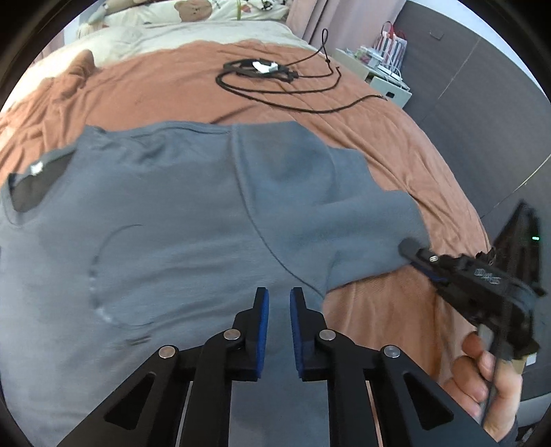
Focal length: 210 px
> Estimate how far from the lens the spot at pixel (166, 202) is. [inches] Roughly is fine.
It's about 6 in away.
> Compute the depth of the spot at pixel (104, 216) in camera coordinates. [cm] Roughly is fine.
It's about 14 cm away.
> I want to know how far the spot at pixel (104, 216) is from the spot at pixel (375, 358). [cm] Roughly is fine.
It's about 22 cm.
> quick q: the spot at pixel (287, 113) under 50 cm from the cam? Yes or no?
Yes
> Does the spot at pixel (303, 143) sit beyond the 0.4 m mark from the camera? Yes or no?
No
